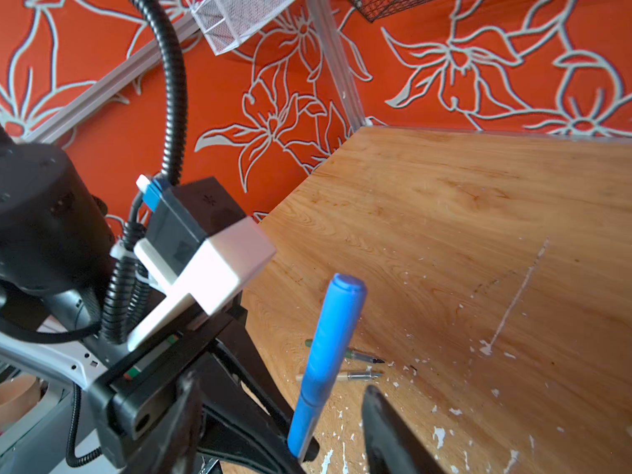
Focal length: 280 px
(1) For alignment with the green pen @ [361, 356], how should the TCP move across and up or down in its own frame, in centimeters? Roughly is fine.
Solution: 11 centimeters to the right; 22 centimeters down
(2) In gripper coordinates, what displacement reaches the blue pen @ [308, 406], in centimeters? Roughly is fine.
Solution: 1 centimeter to the right; 2 centimeters down; 1 centimeter forward
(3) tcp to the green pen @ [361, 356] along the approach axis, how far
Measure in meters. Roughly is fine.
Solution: Approx. 0.21 meters
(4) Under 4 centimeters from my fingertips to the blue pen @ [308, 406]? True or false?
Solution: True
